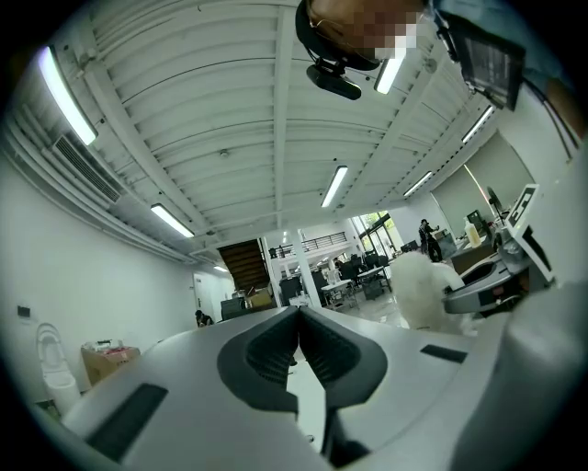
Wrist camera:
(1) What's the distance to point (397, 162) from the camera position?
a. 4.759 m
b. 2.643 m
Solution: b
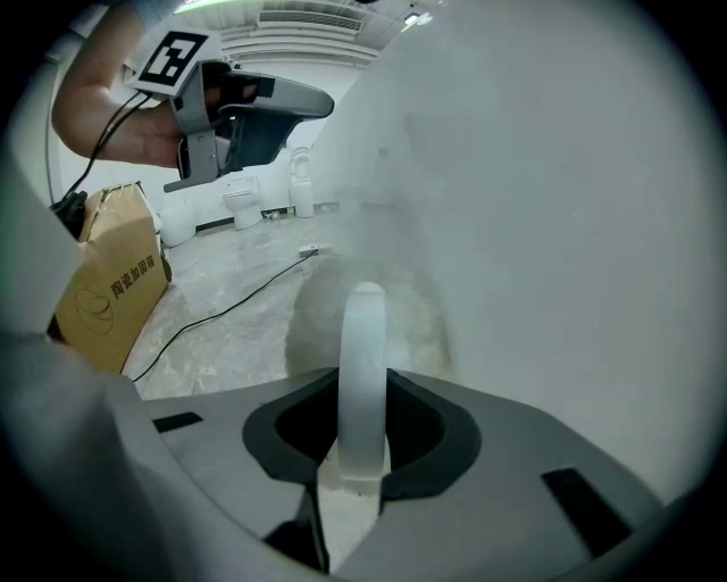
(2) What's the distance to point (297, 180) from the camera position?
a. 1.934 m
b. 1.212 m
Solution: a
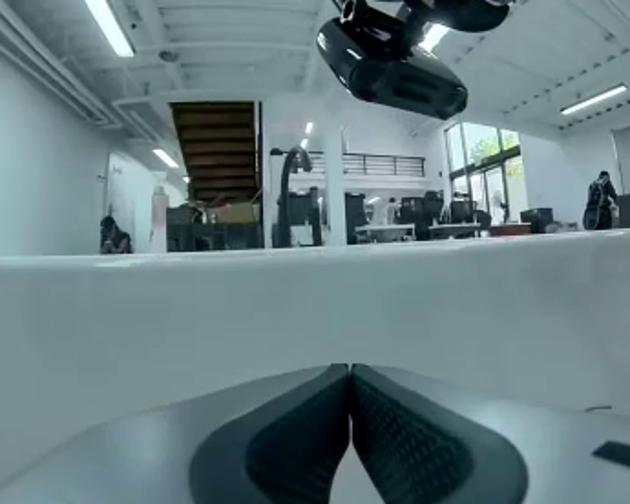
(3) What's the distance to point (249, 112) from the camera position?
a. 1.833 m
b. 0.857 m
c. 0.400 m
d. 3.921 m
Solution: d
